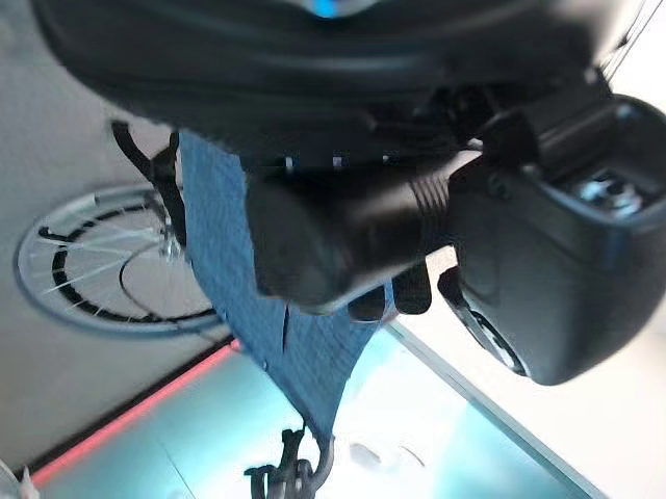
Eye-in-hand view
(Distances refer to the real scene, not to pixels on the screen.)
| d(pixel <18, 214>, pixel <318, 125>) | 65cm |
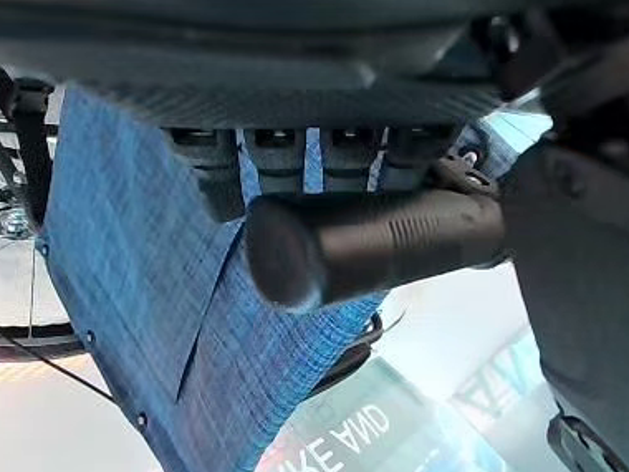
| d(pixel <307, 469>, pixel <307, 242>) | 136cm |
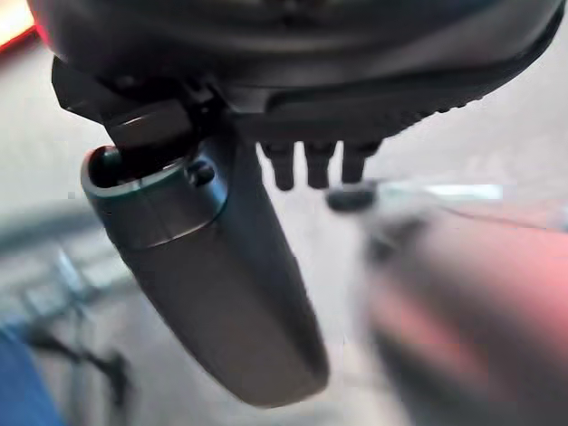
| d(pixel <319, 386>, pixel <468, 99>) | 10cm |
